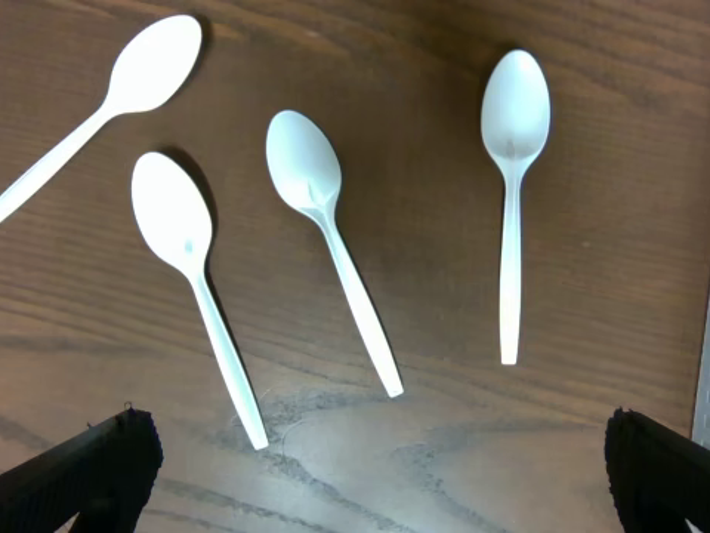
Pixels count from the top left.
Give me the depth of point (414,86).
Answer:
10.6 in.
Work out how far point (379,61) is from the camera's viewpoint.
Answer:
10.6 in.
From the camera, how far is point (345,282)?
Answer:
10.5 in.
